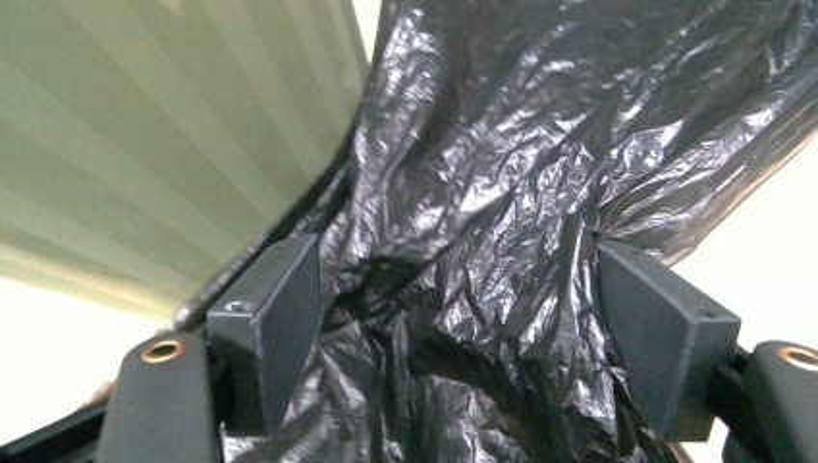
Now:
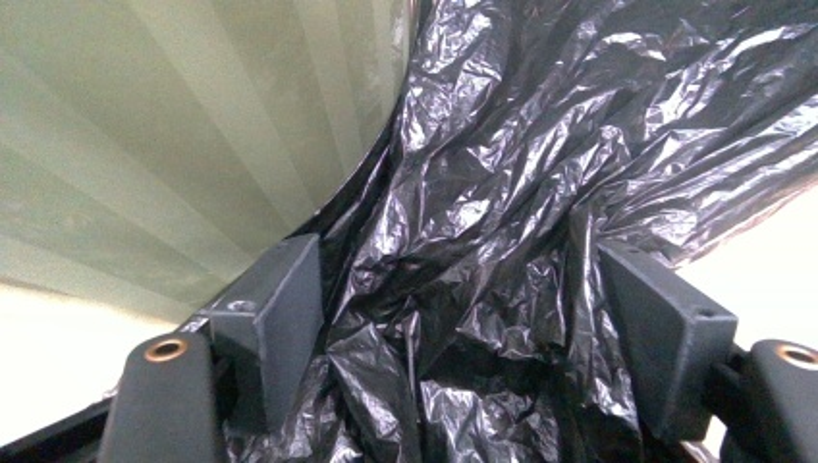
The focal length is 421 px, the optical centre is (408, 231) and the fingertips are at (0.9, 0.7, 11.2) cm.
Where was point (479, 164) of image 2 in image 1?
[435, 176]
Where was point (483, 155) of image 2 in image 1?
[439, 168]
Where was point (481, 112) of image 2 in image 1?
[433, 132]
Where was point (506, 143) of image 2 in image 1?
[459, 159]
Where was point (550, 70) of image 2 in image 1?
[496, 95]
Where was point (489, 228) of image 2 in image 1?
[448, 231]
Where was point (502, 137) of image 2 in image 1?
[454, 154]
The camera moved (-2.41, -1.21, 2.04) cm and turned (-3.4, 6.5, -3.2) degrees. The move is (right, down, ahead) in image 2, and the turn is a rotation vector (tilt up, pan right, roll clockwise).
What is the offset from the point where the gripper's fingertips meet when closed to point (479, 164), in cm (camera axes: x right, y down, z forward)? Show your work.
Match in image 1: (435, 176)
Lens distortion: small
With the camera's turn undone = (435, 176) rotated by (3.4, -6.5, 3.2) degrees = (391, 151)
Shift in x = 391 - 479 = -88 px
Pixels from centre = 391 - 408 = -17 px
Depth = (focal length * move right - pixels from centre * move ahead) / shift = (421 * (-2.41) - (-17) * 2.04) / (-88) = (-1014.61 - (-34.68)) / (-88) = -979.93 / (-88) = 11.1 cm
Right of the camera = (x - centre x) * depth / focal length = (479 - 408) * 11.1 / 421 = 1.9 cm
Down from the camera = (y - centre y) * depth / focal length = (164 - 231) * 11.1 / 421 = -1.8 cm
From the fingertips = (right, down, depth) - fingertips = (1.9, -1.8, 11.1) - (0.9, 0.7, 11.2) = (1.0, -2.5, -0.1) cm
Would the fingertips close on that exact spot? no
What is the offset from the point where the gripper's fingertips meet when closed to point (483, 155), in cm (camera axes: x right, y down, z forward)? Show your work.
Match in image 1: (439, 168)
Lens distortion: small
With the camera's turn undone = (439, 168) rotated by (3.4, -6.5, 3.2) degrees = (395, 143)
Shift in x = 395 - 483 = -88 px
Pixels from centre = 395 - 408 = -13 px
Depth = (focal length * move right - pixels from centre * move ahead) / shift = (421 * (-2.41) - (-13) * 2.04) / (-88) = (-1014.61 - (-26.52)) / (-88) = -988.09 / (-88) = 11.2 cm
Right of the camera = (x - centre x) * depth / focal length = (483 - 408) * 11.2 / 421 = 2.0 cm
Down from the camera = (y - centre y) * depth / focal length = (155 - 231) * 11.2 / 421 = -2.0 cm
From the fingertips = (right, down, depth) - fingertips = (2.0, -2.0, 11.2) - (0.9, 0.7, 11.2) = (1.1, -2.7, 0.0) cm
Would the fingertips close on that exact spot? no
